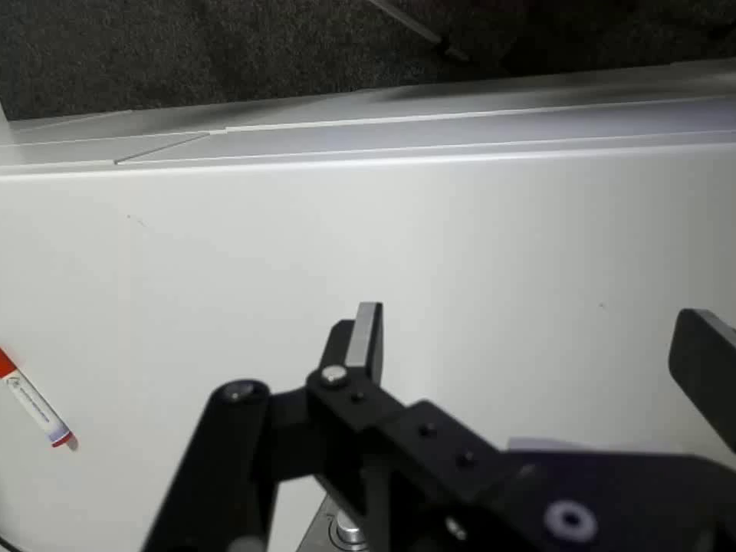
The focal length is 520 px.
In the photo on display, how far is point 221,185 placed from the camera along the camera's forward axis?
448 millimetres

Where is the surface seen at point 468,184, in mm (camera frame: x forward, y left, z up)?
(380, -74, 67)

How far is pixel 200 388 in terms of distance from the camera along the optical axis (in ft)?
1.812

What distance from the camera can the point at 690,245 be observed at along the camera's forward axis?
0.347 meters

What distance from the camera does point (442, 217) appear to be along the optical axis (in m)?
0.396

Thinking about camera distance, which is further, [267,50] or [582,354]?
[267,50]

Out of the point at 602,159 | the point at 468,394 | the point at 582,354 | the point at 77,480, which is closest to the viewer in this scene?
the point at 602,159

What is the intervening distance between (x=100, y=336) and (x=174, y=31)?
122.9 cm

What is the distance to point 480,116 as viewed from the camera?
532 millimetres

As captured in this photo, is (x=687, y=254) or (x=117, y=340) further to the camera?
(x=117, y=340)

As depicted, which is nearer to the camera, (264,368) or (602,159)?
(602,159)

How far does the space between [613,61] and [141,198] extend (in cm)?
109.8

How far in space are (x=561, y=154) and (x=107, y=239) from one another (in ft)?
1.358

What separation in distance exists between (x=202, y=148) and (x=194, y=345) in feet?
0.640

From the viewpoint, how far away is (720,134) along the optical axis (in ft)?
1.072

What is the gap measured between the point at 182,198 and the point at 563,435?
0.385 meters

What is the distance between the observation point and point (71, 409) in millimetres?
639

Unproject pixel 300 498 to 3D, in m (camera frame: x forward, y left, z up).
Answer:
(0.572, 0.071, -0.240)

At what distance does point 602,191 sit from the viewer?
1.155ft

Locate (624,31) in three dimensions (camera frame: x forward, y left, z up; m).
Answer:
(1.127, -0.570, 0.544)

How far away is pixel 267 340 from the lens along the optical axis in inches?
19.58

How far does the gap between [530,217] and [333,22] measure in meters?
1.151

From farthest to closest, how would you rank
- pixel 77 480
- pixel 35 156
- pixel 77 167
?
pixel 77 480 → pixel 35 156 → pixel 77 167
